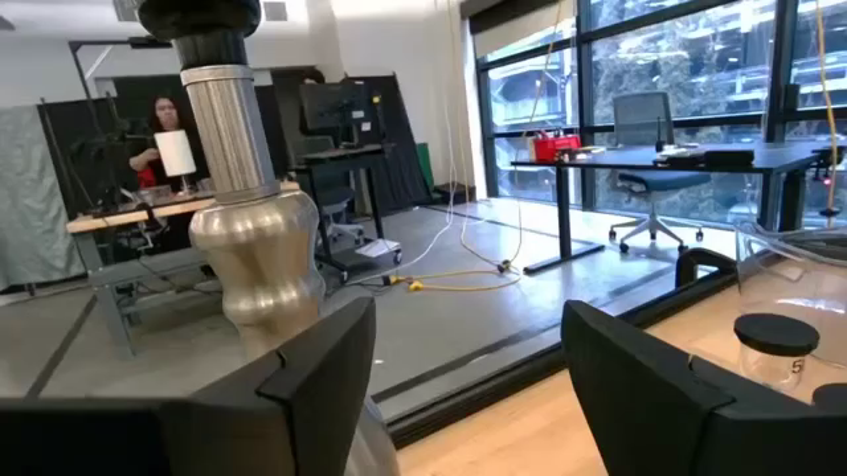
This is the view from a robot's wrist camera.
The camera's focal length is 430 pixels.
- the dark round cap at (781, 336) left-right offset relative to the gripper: 9 in to the right
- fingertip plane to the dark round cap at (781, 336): 6 in
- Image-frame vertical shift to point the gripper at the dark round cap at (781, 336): down
